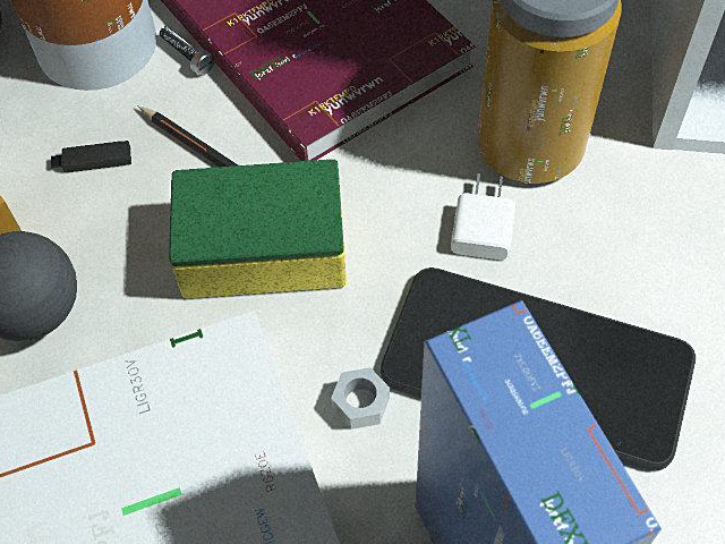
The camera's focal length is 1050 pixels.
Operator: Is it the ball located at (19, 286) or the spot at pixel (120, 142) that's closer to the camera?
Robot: The ball located at (19, 286).
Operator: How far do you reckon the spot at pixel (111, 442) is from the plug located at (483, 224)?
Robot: 22.5 cm.
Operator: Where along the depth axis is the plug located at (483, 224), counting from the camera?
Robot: 56.9 cm.
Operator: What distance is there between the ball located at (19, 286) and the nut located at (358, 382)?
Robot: 17.4 cm.
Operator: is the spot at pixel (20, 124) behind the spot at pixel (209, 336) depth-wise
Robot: Yes.
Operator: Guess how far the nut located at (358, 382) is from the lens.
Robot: 53.1 cm.
